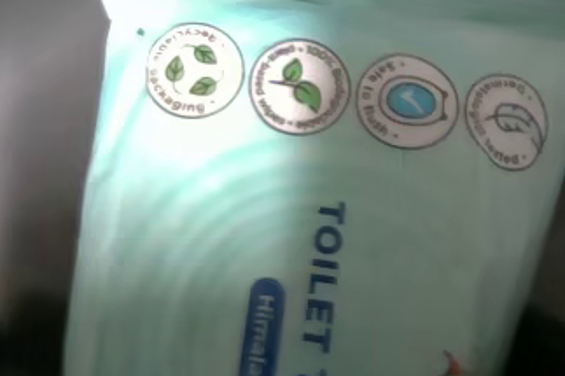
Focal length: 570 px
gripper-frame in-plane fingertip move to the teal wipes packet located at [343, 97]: right by 1.8 centimetres / up by 3.5 centimetres
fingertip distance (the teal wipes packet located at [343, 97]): 4.4 centimetres
